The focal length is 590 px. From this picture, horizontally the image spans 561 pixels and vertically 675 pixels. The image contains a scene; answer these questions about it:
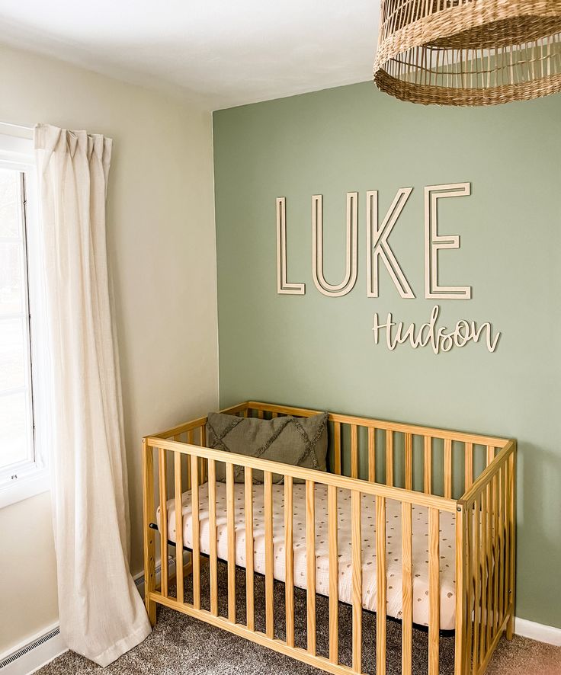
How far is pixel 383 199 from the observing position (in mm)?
2748

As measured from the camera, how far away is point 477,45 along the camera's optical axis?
1.37 m

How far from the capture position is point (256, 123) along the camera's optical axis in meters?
3.10

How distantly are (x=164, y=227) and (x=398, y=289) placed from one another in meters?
1.22

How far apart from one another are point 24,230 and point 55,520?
121cm

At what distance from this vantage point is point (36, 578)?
2.45 m

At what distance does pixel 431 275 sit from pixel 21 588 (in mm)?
2175

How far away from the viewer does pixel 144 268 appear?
289cm

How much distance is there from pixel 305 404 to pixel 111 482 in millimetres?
1053

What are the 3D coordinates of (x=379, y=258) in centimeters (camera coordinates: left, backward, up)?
(-47, -278, 37)

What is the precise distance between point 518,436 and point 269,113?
1984 millimetres

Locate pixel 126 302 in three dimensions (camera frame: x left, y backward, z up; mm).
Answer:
(734, -2799, 169)

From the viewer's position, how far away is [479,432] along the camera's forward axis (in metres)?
2.60

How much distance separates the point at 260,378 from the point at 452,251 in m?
1.24

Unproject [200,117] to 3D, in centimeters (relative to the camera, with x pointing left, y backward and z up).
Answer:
(43, -319, 119)

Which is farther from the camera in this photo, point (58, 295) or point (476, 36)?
point (58, 295)

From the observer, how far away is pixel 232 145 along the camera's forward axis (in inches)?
126

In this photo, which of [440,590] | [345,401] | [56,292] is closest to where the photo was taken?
[440,590]

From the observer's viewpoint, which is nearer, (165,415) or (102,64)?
(102,64)

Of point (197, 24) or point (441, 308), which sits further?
point (441, 308)

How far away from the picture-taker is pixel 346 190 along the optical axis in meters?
2.85

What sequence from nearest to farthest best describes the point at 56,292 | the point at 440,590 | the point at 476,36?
the point at 476,36, the point at 440,590, the point at 56,292

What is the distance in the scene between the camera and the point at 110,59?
245 centimetres
